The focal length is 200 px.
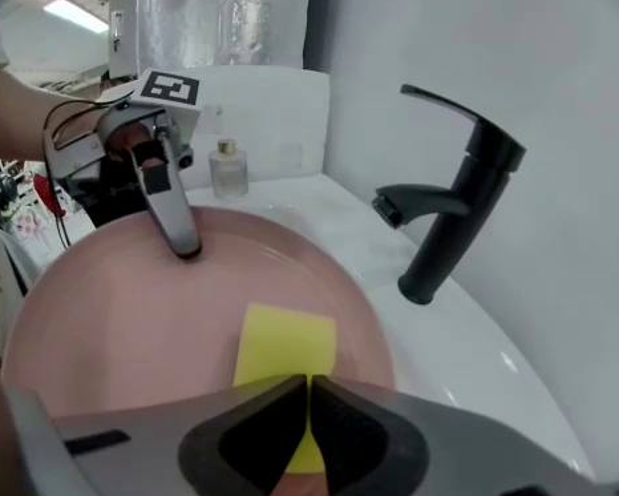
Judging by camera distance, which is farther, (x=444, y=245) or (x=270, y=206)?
(x=270, y=206)

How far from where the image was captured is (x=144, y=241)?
14.0 centimetres

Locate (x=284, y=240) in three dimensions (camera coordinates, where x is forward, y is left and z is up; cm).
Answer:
(17.6, 2.1, 0.7)

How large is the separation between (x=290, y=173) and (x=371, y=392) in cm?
46.7

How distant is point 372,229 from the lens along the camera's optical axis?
0.31 m

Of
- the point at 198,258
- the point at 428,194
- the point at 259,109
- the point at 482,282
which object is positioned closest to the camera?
the point at 428,194

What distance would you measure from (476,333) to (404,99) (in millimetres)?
347

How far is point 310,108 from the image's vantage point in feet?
1.33

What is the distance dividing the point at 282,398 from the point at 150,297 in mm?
125

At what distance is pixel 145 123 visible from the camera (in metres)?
0.13

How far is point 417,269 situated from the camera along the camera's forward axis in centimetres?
19.3

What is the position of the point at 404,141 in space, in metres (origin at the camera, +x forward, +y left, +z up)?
(0.294, -0.151, 0.174)

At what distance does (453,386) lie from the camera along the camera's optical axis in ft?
0.43

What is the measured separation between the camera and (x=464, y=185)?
134mm

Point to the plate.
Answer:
[129, 335]

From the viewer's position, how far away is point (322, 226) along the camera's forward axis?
315mm

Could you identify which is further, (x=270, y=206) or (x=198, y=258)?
(x=270, y=206)

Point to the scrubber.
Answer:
[286, 347]

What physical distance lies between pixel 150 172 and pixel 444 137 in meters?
0.33
